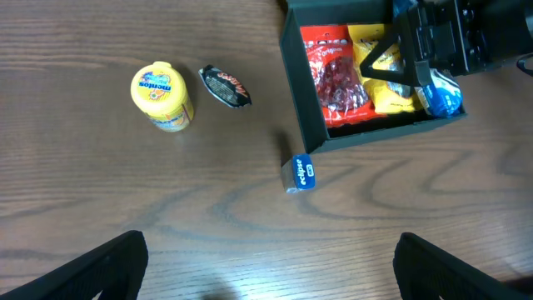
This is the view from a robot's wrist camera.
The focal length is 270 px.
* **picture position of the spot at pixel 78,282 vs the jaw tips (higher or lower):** Lower
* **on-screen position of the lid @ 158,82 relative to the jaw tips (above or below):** Above
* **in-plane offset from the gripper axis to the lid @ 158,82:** Left 0.11 meters, up 0.01 meters
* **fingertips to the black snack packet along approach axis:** 0.30 meters
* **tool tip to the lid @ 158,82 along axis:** 0.21 meters
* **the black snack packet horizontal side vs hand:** Left
